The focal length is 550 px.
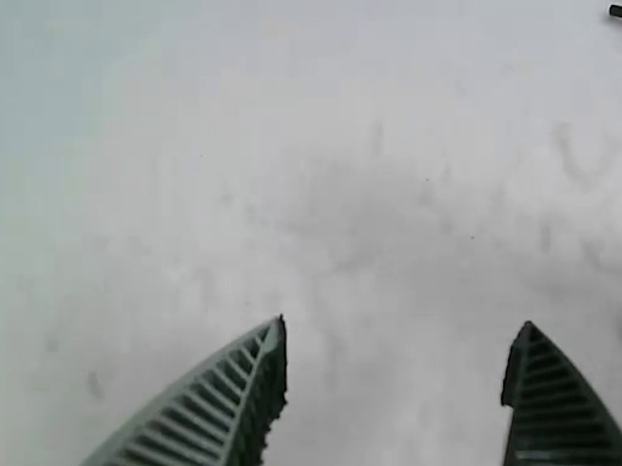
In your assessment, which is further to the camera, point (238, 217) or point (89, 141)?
point (89, 141)

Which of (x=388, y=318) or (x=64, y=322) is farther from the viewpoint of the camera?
(x=64, y=322)

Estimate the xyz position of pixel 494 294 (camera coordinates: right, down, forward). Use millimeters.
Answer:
(61, 21, 185)

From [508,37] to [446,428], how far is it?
17.2 cm

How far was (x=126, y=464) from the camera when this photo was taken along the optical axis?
0.083 m

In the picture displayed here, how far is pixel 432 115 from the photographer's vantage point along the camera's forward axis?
232mm

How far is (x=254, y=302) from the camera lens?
20.3cm

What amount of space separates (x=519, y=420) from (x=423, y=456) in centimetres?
8.0

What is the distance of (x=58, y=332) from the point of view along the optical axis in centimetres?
21.6

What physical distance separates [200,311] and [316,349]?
4.8 centimetres

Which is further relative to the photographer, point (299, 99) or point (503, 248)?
point (299, 99)

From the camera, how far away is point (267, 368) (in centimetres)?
10.7

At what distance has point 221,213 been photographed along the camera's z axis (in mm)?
228

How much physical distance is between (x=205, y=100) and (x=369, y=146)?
0.087m

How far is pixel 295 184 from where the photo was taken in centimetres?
22.8

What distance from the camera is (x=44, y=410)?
0.656 feet

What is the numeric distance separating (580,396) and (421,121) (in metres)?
0.155

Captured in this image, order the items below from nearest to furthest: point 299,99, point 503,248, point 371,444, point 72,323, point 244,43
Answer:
point 371,444 → point 503,248 → point 72,323 → point 299,99 → point 244,43

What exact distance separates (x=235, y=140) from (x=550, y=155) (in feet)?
0.429

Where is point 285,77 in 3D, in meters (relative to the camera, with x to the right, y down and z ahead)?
(-0.012, -0.074, 0.265)

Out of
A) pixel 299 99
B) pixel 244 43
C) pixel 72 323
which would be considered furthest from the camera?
pixel 244 43

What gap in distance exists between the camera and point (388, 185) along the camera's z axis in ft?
0.715

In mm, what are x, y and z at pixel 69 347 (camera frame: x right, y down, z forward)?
(-91, 43, 211)
